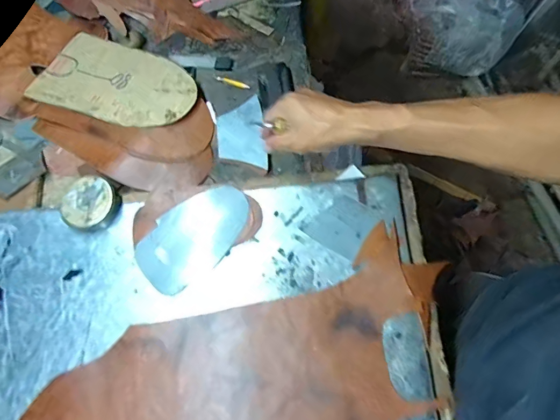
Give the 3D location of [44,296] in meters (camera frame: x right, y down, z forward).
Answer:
(-0.314, 0.115, 0.525)

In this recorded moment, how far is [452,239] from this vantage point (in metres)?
1.405

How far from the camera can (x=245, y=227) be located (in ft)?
1.738

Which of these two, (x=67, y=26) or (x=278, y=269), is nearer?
(x=278, y=269)

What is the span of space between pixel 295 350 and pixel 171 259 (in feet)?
0.649

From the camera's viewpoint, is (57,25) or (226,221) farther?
(57,25)

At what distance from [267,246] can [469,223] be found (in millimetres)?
1151

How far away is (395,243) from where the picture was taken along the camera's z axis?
49.1 cm

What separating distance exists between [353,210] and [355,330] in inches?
5.87

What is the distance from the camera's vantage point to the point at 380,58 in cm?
175.7

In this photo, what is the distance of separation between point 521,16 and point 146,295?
1.548 metres

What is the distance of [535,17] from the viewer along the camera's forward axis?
1398 mm

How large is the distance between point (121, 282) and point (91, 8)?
21.32 inches

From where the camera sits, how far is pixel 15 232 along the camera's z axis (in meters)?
0.560

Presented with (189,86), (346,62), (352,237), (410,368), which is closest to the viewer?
(410,368)

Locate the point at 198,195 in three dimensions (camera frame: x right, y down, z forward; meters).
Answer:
(-0.113, -0.020, 0.545)

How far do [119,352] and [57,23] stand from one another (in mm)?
623

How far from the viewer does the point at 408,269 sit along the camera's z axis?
1.577ft

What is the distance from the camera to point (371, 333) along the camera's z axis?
1.532 feet

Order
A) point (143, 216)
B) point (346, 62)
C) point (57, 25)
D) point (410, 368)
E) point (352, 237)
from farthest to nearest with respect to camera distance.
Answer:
point (346, 62) → point (57, 25) → point (143, 216) → point (352, 237) → point (410, 368)

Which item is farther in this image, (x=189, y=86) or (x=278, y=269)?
(x=189, y=86)

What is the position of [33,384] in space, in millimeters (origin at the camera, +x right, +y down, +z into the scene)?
(-302, 214, 482)

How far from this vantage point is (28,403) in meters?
0.473
